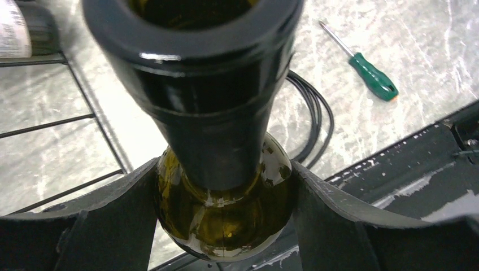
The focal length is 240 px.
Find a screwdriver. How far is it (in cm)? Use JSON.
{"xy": [378, 82], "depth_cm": 35.3}
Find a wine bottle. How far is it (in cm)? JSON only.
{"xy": [29, 38], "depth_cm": 29.2}
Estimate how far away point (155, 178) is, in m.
0.12
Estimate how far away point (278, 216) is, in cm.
11.8
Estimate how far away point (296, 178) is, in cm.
12.6
